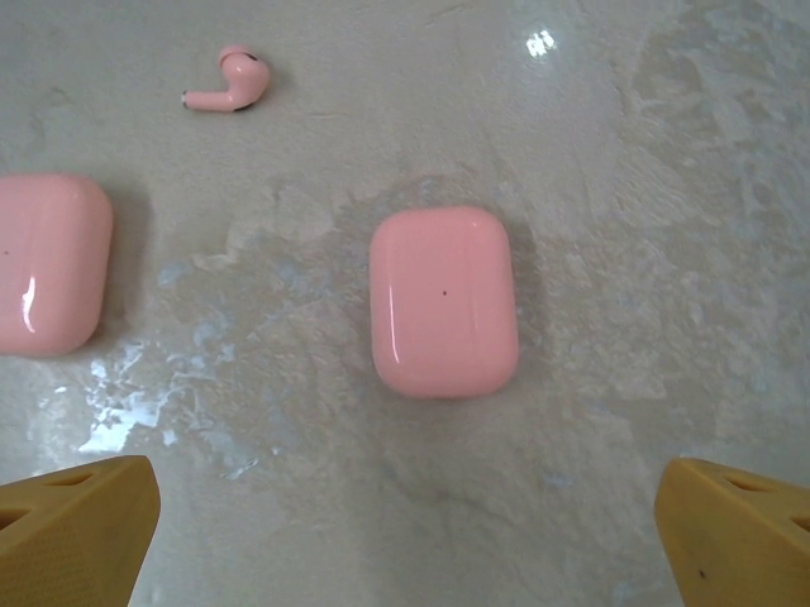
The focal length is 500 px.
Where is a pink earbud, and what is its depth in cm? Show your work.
Location: (246, 75)
Opposite edges: (207, 110), (256, 57)
Size in pixels = √((256 - 207)² + (110 - 57)²) = 72 px
Actual size ≈ 2.6 cm
Depth = focal length · actual size / size in pixels = 500 · 2.6 / 72 = 18.1 cm
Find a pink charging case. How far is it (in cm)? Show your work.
Location: (439, 264)
Opposite edges: (438, 209), (448, 397)
Size in pixels = √((448 - 438)² + (397 - 209)²) = 188 px
Actual size ≈ 5.9 cm
Depth = focal length · actual size / size in pixels = 500 · 5.9 / 188 = 15.7 cm
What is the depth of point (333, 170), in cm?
17.8
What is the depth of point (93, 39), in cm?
18.9
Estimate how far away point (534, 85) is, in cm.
18.5
